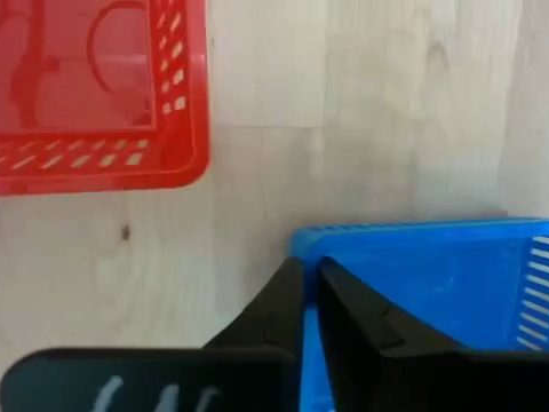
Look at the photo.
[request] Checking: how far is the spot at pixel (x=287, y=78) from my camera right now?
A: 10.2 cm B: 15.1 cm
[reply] B
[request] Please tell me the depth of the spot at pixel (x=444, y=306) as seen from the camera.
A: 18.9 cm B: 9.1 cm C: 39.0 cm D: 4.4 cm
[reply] A
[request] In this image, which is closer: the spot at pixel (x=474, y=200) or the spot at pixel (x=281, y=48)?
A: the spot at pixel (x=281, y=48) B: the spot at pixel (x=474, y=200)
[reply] A
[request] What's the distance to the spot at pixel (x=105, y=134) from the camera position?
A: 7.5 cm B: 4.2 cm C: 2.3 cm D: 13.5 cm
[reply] D
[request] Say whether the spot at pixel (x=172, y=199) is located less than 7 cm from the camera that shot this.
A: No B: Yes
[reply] A
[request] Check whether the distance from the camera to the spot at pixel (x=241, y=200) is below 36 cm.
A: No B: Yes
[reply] B
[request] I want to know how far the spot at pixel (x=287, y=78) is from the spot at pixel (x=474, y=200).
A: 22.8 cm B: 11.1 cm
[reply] B
